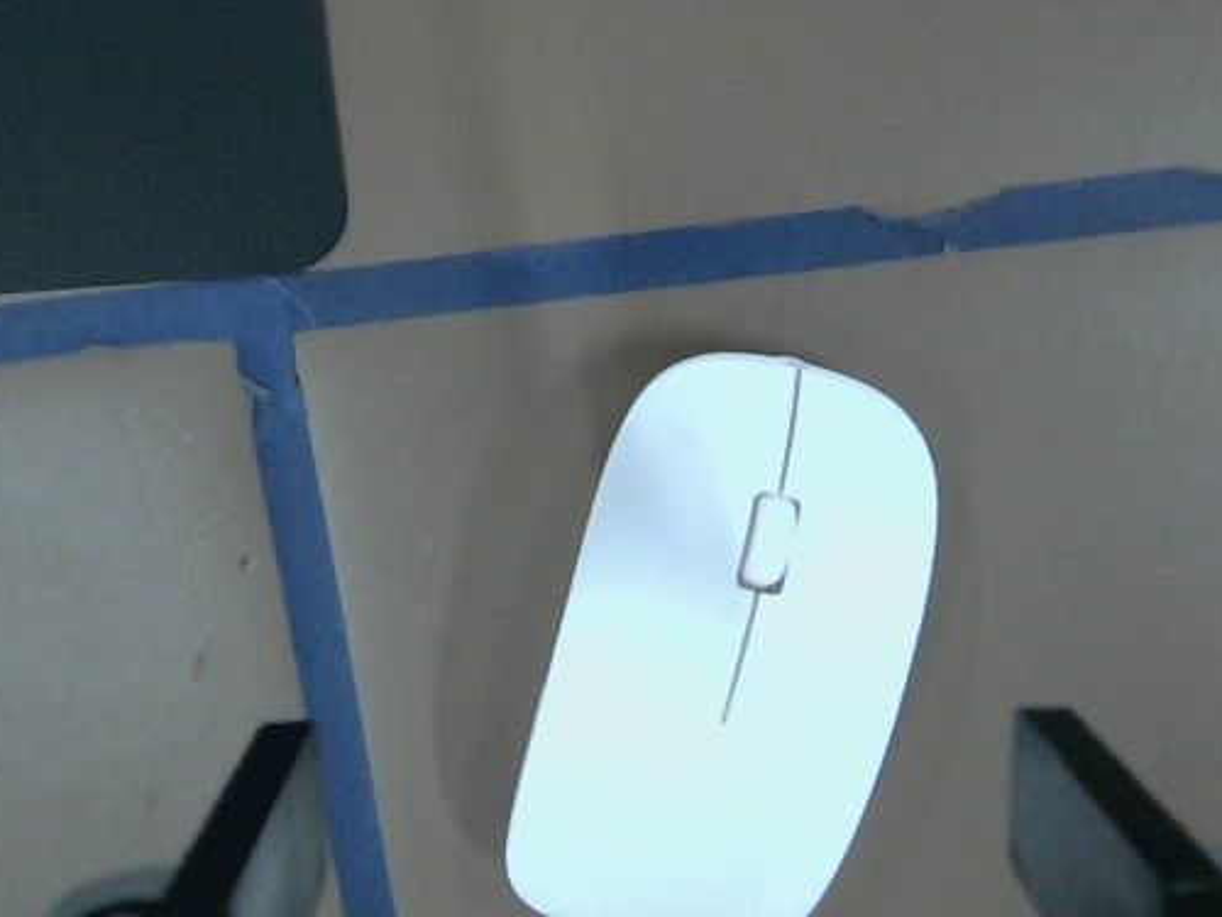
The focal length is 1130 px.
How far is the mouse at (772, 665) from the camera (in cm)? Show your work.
True size ≈ 5.8 cm
Edges: (563, 608), (900, 700)
Size in the image = sqrt((900 - 563)^2 + (700 - 608)^2) = 349 px
Depth = focal length * true size / size in the image = 1130 * 5.8 / 349 = 18.8 cm
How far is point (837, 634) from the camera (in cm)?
18.6
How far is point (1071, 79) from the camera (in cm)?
18.3
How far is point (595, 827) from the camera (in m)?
0.198
